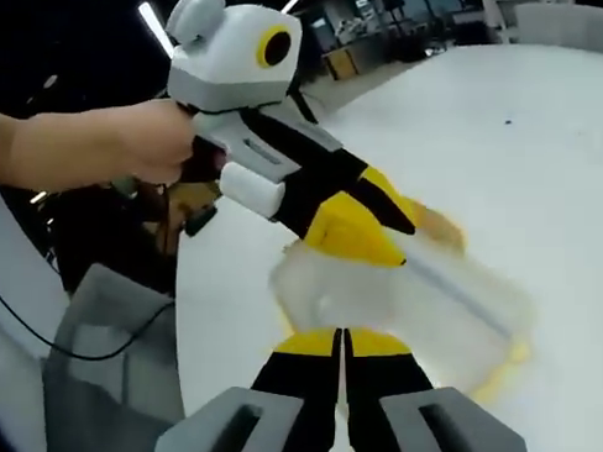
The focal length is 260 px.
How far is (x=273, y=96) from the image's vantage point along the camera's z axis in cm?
15.9

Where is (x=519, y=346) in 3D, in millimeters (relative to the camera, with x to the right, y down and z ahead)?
(145, 88, 118)

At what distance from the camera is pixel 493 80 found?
1.263 ft

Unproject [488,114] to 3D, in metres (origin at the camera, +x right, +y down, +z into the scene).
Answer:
(0.299, -0.182, 0.315)

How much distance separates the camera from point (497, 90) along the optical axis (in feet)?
1.145

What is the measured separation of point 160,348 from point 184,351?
0.071 metres

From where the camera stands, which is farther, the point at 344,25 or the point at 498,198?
the point at 344,25

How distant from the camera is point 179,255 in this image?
559mm

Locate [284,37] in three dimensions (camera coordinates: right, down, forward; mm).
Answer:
(-14, -107, 121)

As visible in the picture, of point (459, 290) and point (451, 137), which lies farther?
point (451, 137)

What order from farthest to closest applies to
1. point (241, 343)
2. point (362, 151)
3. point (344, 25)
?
1. point (344, 25)
2. point (362, 151)
3. point (241, 343)

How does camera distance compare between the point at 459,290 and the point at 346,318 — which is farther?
the point at 346,318

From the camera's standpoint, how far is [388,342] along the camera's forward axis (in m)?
0.091

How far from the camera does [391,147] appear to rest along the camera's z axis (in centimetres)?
39.5

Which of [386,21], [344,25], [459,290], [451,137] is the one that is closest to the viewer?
[459,290]

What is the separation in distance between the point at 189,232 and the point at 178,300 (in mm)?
210

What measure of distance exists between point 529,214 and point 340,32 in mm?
5642

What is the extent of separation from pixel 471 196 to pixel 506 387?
0.646ft

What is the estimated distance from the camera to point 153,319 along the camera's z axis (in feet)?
1.242

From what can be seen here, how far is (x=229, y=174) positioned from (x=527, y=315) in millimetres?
215

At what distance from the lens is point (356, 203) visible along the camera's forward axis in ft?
0.403

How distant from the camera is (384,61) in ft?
13.716

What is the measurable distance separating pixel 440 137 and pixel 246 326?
37.7 cm
